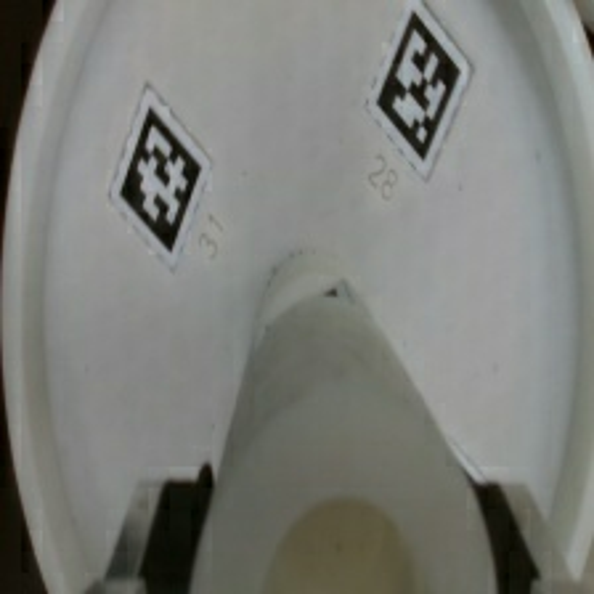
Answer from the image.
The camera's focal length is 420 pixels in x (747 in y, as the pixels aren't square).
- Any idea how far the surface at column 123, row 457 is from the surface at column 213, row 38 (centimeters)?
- 9.1 cm or so.
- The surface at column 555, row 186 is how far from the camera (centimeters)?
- Roughly 14.0 cm from the viewpoint.
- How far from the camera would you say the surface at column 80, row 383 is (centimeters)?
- The camera is 15.2 cm from the surface at column 80, row 383.
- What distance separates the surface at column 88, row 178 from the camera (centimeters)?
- Maybe 14.4 cm.
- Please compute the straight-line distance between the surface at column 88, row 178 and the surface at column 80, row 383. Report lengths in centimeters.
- Roughly 4.2 cm in a straight line.
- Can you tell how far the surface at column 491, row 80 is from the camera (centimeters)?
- Its depth is about 13.9 cm.
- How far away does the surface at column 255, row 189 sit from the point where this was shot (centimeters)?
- 14.6 cm.
